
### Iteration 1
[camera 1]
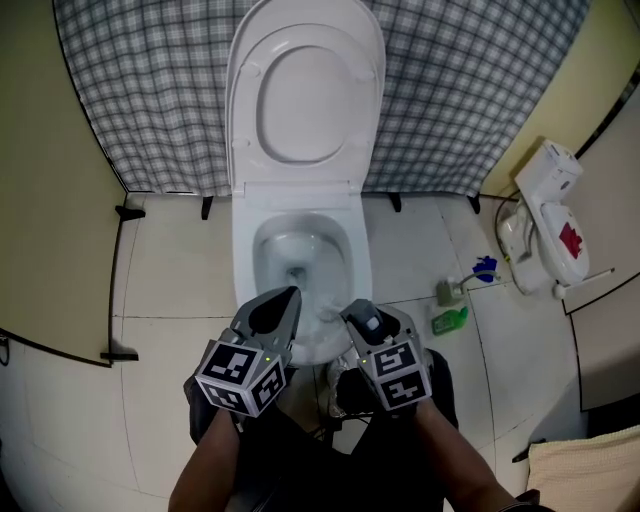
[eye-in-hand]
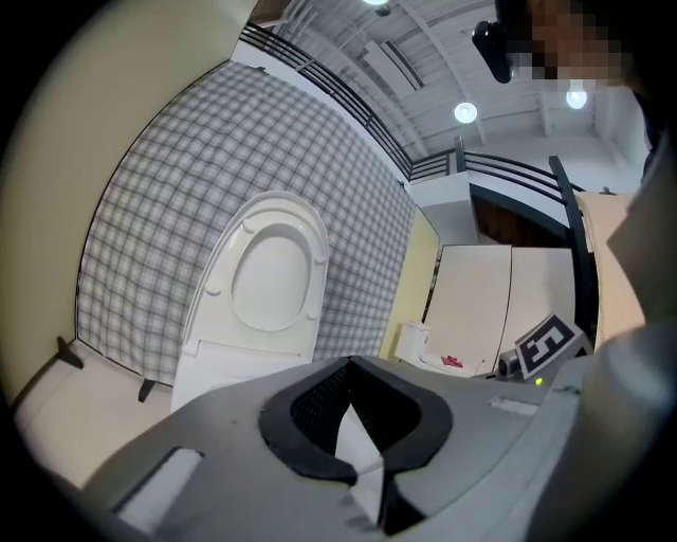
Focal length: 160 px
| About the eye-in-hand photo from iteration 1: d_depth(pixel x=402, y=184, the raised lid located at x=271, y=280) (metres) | 0.80 |
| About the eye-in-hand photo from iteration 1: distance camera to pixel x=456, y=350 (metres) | 1.35 |

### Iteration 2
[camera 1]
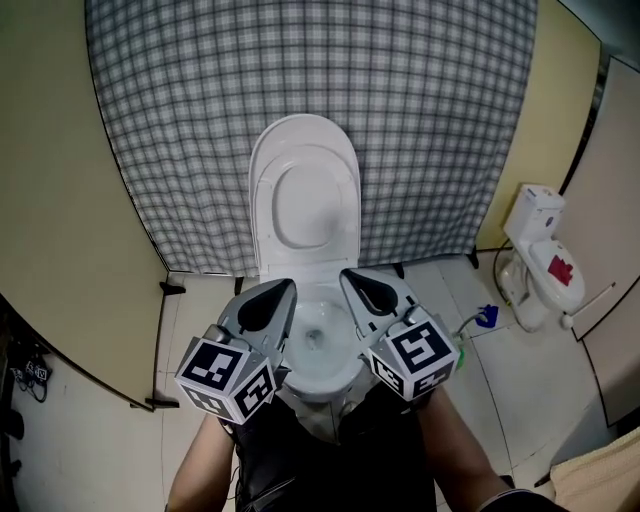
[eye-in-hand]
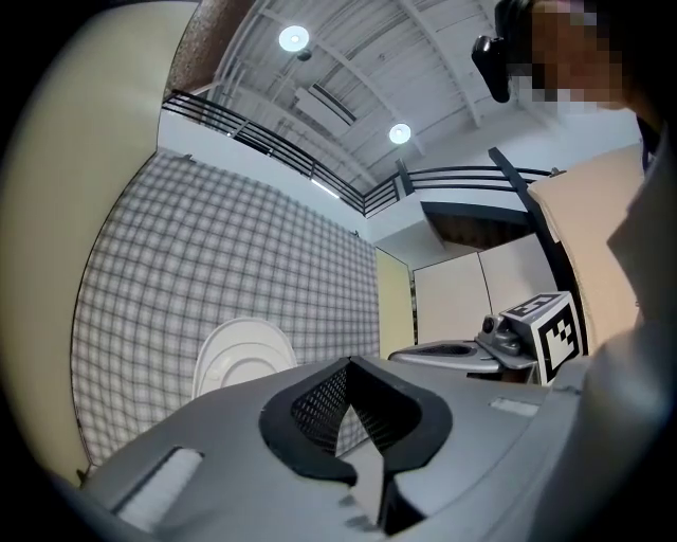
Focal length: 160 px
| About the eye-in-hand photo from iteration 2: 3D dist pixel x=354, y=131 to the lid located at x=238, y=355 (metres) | 4.79 |
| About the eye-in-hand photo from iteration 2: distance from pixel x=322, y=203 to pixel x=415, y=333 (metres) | 2.17 |
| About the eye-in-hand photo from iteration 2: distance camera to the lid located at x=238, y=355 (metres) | 0.41 |
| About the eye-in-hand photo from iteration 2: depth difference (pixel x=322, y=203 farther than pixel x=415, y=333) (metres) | 0.45 |
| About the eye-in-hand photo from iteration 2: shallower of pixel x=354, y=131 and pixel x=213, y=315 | pixel x=213, y=315 |
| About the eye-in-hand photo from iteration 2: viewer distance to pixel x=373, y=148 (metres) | 3.60 |
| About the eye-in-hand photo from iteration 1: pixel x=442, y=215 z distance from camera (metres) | 2.22 |
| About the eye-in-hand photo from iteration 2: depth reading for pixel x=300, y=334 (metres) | 0.82 |
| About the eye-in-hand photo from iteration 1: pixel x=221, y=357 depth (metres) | 0.32 |
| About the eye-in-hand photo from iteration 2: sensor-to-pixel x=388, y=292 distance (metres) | 1.54 |
